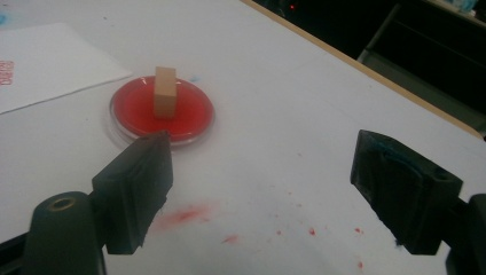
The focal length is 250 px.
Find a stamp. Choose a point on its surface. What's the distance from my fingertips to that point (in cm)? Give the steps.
Where the fingertips would meet: at (262, 151), depth ≈ 11.2 cm
Stamp: at (165, 91), depth ≈ 17.4 cm
Forward = object depth − fingertip depth = 17.4 − 11.2 = 6.2 cm
Right of the fingertips ≈ -6.2 cm
Down from the fingertips ≈ -3.9 cm
Distance = √(forward² + right² + down²) = √(6.2² + (-6.2)² + (-3.9)²) = 9.6 cm
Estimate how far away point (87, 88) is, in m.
0.206
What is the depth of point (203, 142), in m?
0.202
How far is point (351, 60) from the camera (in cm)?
48.8
